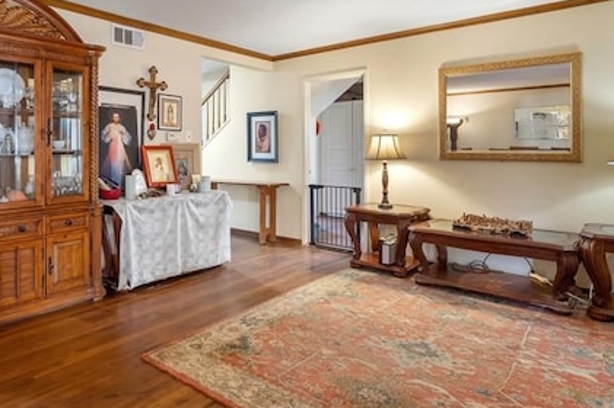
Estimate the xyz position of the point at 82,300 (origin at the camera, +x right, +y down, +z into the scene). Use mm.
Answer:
(-1830, 784, 3460)

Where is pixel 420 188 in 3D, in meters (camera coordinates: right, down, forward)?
(1.21, -0.19, 4.96)

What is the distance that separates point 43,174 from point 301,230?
3.44m

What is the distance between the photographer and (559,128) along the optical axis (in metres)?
4.15

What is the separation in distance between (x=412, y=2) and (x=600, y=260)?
2517 mm

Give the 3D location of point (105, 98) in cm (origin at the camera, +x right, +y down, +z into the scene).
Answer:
(-192, -101, 392)

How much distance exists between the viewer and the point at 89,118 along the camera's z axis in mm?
3409

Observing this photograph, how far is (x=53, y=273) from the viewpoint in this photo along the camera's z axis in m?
3.24

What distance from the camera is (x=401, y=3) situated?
3900 millimetres

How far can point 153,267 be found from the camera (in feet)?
13.1

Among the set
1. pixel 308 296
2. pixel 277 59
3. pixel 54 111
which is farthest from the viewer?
pixel 277 59

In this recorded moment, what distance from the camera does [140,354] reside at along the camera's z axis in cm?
269

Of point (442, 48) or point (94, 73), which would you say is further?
point (442, 48)

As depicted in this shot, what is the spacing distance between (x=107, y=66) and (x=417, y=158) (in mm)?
3363

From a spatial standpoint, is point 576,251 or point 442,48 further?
point 442,48

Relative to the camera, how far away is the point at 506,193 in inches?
176

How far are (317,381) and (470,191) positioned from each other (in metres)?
2.89

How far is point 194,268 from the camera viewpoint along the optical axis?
437cm

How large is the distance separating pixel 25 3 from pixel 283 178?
12.3 feet

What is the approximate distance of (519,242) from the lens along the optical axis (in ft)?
12.3

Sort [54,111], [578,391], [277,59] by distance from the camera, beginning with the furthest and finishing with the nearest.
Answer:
[277,59] > [54,111] > [578,391]

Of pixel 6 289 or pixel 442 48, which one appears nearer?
pixel 6 289

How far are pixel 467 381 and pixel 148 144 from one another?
11.2 ft
